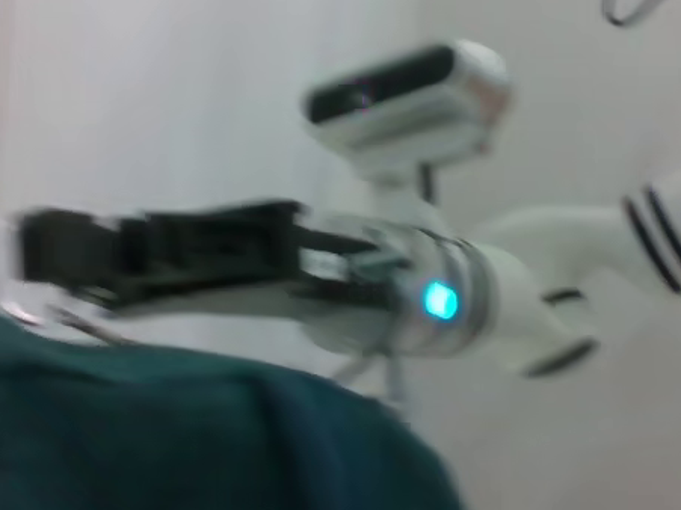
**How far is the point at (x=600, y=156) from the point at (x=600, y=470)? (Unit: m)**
roughly 0.545m

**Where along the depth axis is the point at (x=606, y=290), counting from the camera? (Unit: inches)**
roughly 63.0in

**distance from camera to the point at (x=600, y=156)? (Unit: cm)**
roughly 161.3cm

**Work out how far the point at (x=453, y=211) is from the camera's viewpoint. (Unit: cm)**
roughly 167.1cm

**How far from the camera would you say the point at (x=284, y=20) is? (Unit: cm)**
roughly 113.6cm

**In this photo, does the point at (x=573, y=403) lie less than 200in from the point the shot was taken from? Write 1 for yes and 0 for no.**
1

